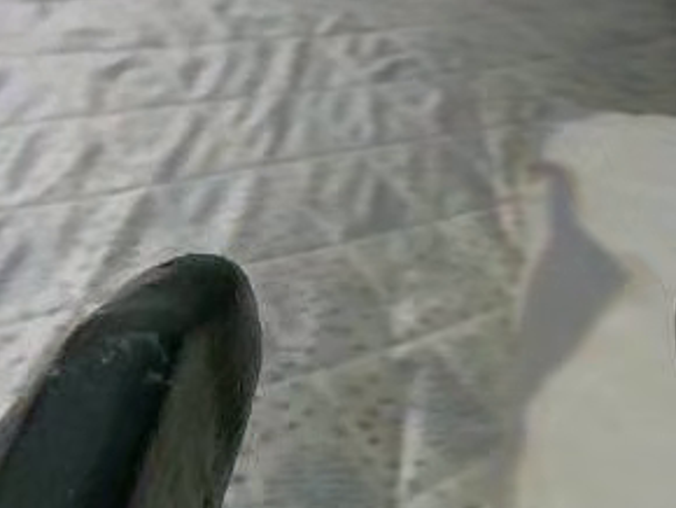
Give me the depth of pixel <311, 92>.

33.3 inches.

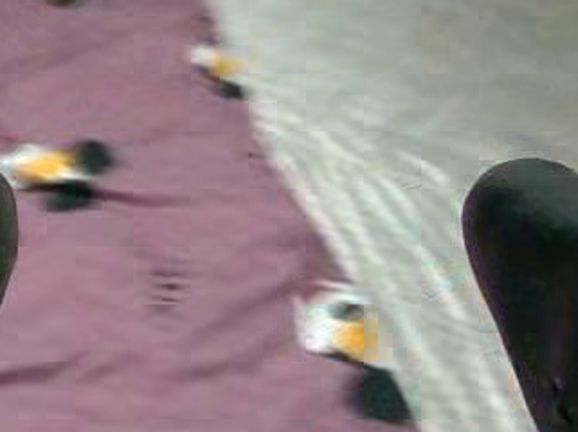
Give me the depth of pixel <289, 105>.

35.2 inches.

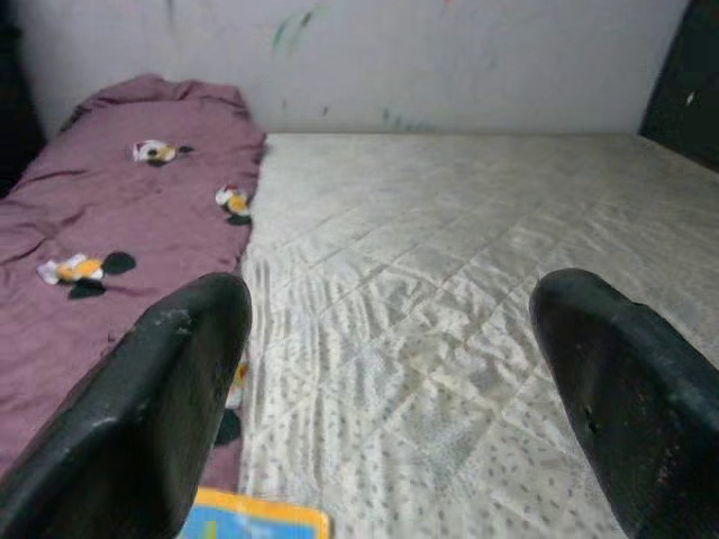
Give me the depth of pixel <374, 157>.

47.0 inches.

